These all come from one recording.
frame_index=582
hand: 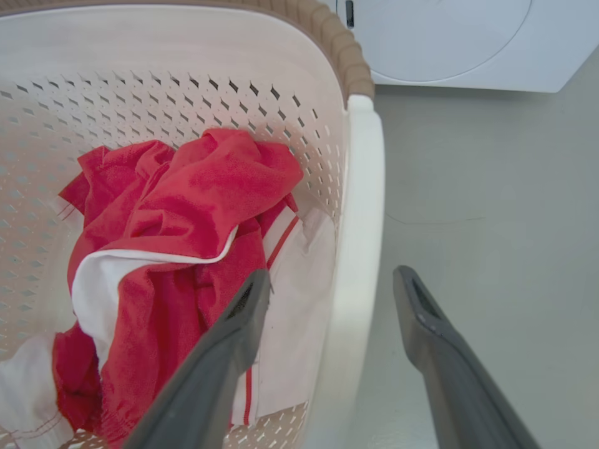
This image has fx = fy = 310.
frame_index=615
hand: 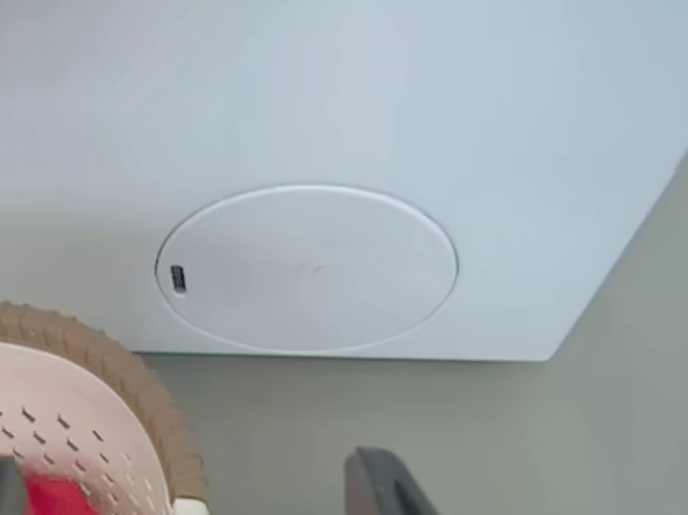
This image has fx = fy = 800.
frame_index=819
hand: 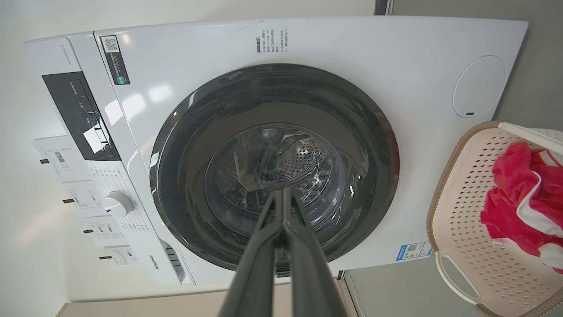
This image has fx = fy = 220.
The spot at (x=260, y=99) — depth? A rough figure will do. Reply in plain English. Maybe 36 cm.
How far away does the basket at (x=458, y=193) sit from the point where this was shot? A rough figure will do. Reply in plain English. The depth is 45 cm.
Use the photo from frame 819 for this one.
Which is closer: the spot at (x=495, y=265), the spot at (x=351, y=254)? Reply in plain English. The spot at (x=495, y=265), it seems.
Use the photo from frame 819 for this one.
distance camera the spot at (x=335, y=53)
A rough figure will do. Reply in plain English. It's roughly 35 cm from the lens.
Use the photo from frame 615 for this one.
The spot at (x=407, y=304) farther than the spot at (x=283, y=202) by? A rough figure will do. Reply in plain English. The gap is 6 cm.
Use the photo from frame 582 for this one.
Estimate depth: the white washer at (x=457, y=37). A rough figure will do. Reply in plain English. It's 21 cm away.
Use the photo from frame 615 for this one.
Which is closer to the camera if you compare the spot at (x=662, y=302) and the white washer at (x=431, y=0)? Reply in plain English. The white washer at (x=431, y=0), it seems.
